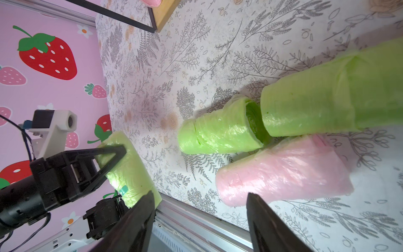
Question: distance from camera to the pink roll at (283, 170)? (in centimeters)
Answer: 13.4 cm.

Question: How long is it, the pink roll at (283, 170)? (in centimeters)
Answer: 13.6 cm.

